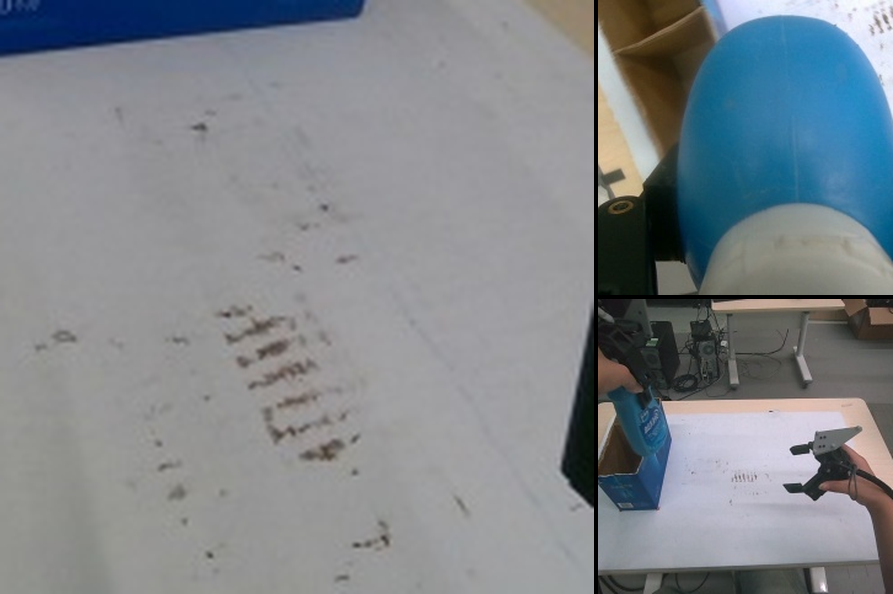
How long would a straight line from point <304, 70> to point <559, 160> be in millimeters? Return JSON.
Answer: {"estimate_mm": 136}
Estimate depth: point <19, 55>. Report lengths in millimeters. Return JSON.
Answer: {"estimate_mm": 397}
farther from camera: point <304, 70> or point <95, 354>? Return JSON.
Answer: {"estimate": "point <304, 70>"}
